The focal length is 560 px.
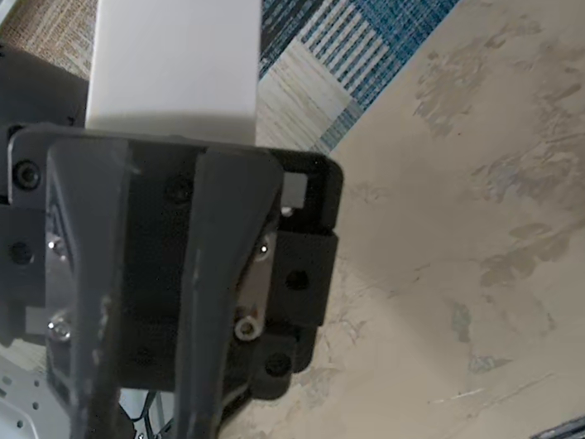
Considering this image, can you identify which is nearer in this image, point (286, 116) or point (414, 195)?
point (414, 195)

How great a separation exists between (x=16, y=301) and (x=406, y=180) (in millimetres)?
449

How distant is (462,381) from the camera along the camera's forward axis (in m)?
0.390

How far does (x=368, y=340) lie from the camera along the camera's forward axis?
470 millimetres

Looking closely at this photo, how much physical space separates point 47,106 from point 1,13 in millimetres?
462

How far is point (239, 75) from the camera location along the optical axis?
14.7cm

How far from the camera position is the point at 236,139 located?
0.152m

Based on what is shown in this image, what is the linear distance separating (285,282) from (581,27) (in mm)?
446

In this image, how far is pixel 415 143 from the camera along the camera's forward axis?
1.936 ft

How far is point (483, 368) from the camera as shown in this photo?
0.386 metres

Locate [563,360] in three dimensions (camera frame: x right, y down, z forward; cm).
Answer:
(15.2, 7.8, 35.5)

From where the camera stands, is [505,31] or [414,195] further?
[505,31]

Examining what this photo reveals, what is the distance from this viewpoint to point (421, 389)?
0.408m

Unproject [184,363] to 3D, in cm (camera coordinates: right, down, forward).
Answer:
(-1.8, 2.3, 9.1)

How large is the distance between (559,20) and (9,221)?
517mm

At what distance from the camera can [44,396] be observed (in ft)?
1.359

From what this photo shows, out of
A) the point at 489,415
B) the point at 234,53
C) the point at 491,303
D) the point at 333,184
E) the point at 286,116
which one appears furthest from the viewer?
the point at 286,116

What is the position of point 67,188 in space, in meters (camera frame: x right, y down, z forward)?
(-0.049, -0.006, 0.116)

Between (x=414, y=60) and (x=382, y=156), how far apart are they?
129 mm

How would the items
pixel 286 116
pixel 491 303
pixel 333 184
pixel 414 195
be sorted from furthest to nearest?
pixel 286 116, pixel 414 195, pixel 491 303, pixel 333 184

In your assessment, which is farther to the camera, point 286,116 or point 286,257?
point 286,116

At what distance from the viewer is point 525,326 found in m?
0.385

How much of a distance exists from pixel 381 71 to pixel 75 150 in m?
0.682
